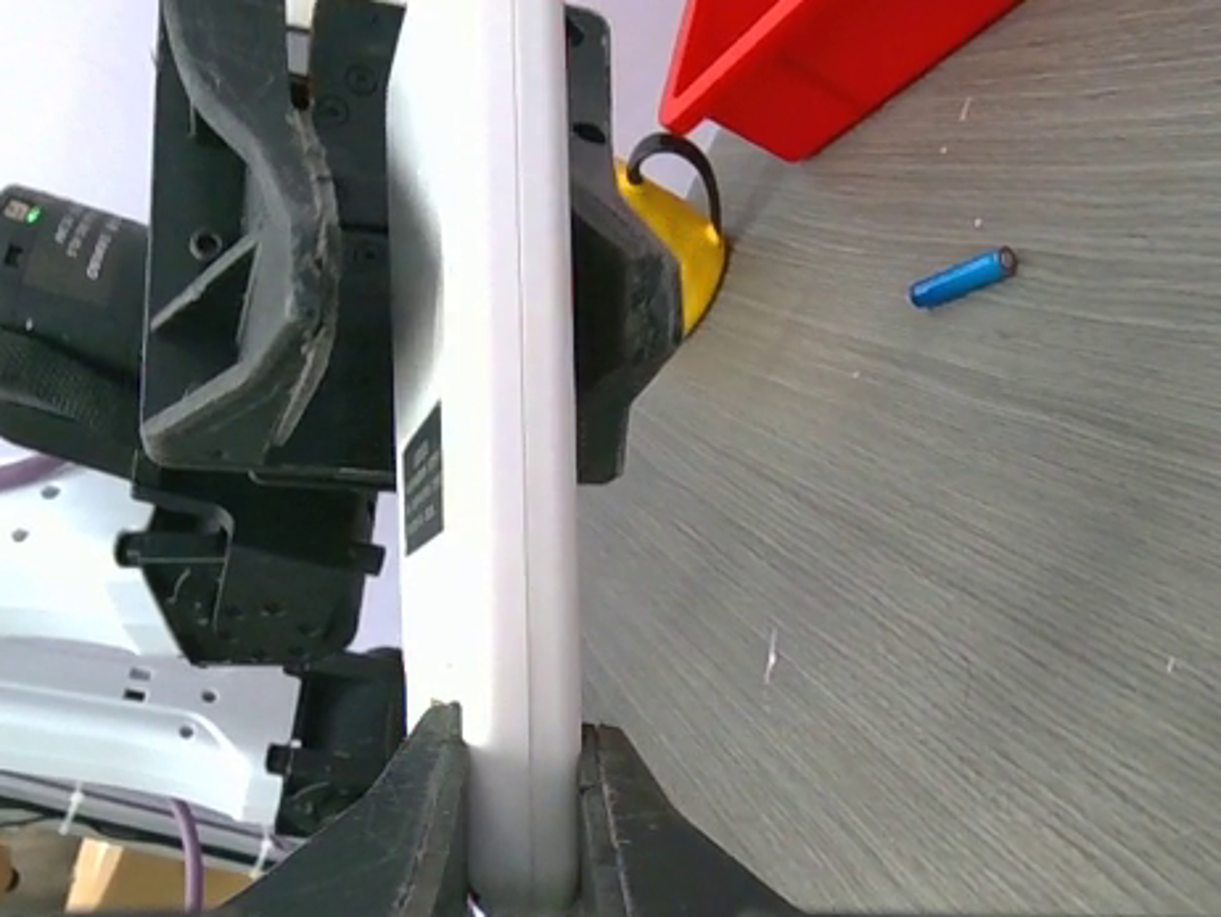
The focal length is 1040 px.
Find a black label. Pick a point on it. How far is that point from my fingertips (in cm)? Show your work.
Where the fingertips would meet: pixel (529, 742), depth ≈ 14.9 cm
Black label: pixel (424, 458), depth ≈ 14.5 cm
Ahead = object depth - fingertip depth = 14.5 - 14.9 = -0.4 cm
Right of the fingertips ≈ -1.5 cm
Down from the fingertips ≈ -4.0 cm
Straight-line distance = √(ahead² + right² + down²) = √((-0.4)² + (-1.5)² + (-4.0)²) = 4.3 cm
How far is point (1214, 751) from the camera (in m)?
0.253
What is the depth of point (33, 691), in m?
0.411
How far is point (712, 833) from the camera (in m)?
0.417
